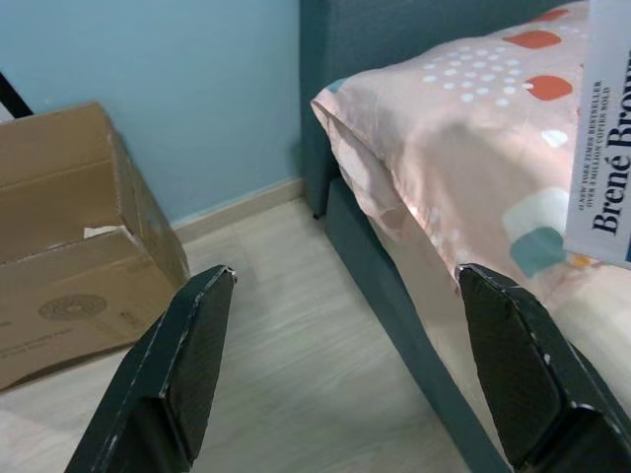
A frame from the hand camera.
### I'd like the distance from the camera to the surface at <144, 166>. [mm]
713 mm.

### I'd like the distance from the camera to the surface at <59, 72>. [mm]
539 mm.

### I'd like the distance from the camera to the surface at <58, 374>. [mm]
760 mm.

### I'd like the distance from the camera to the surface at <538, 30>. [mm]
528 mm.

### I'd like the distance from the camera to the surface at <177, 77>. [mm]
610 mm.

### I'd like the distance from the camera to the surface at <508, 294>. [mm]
87 mm.

